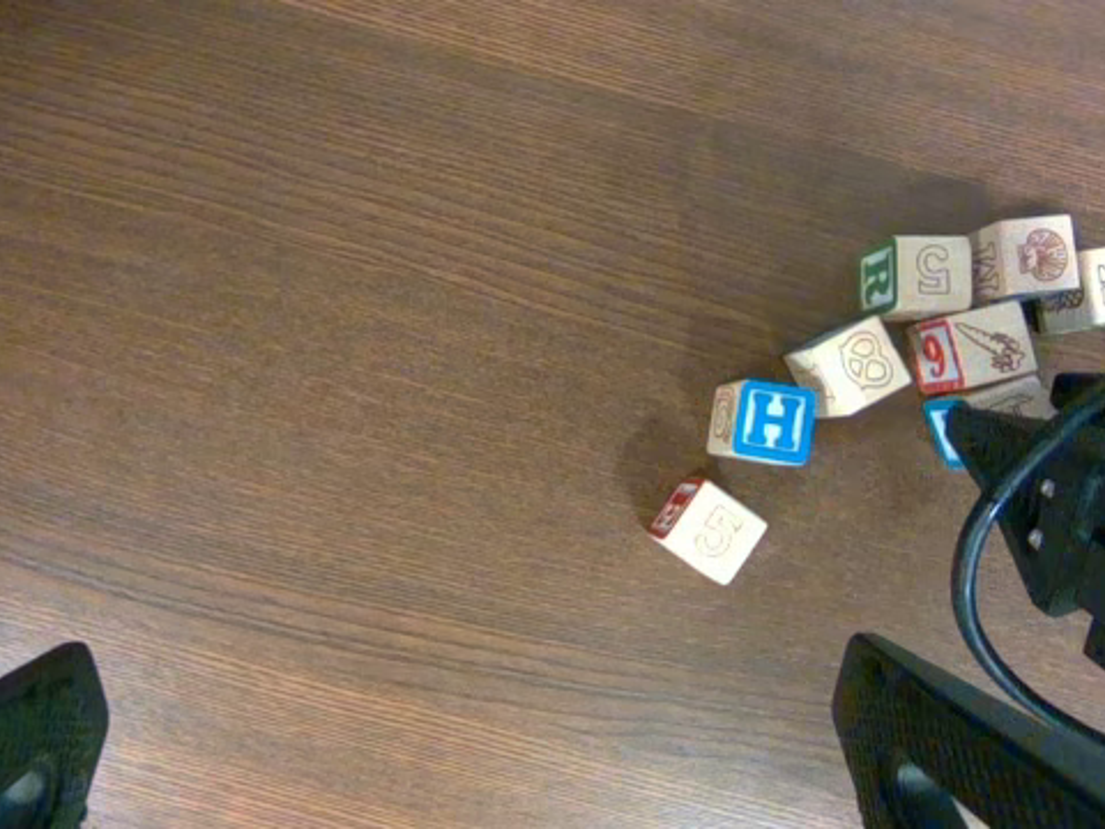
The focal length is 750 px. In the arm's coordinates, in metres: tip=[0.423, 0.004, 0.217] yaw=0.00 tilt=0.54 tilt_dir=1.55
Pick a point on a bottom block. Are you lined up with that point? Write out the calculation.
Bottom block: at (707, 528)
Where the gripper would land: (467, 538)
Gap right in the picture ≈ 0.094 m
Gap up in the picture ≈ 0.006 m
Picture right, in the arm's axes = (cos(yaw), sin(yaw)) = (cos(0.00), sin(0.00)) = (1.000, 0.000)
Picture up, in the arm's axes = (-sin(yaw), cos(yaw)) = (0.000, 1.000)
Move = gap right × picture right + gap up × picture up = 0.094 × (1.000, 0.000) + 0.006 × (0.000, 1.000) = (0.094, 0.006) m
New position = tip + move = (0.423, 0.004) + (0.094, 0.006) = (0.517, 0.010) m
Distance to move = √(0.094² + 0.006²) = 0.094 m
Lined up (within 0.02 m)? 0.094 ≥ 0.02, so no
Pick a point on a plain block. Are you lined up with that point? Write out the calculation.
Plain block: at (850, 367)
Where the gripper would land: (467, 538)
Gap right in the picture ≈ 0.151 m
Gap up in the picture ≈ 0.070 m
Picture right, in the arm's axes = (cos(yaw), sin(yaw)) = (cos(0.00), sin(0.00)) = (1.000, 0.000)
Picture up, in the arm's axes = (-sin(yaw), cos(yaw)) = (0.000, 1.000)
Move = gap right × picture right + gap up × picture up = 0.151 × (1.000, 0.000) + 0.070 × (0.000, 1.000) = (0.151, 0.070) m
New position = tip + move = (0.423, 0.004) + (0.151, 0.070) = (0.574, 0.074) m
Distance to move = √(0.151² + 0.070²) = 0.166 m
Lined up (within 0.02 m)? 0.166 ≥ 0.02, so no
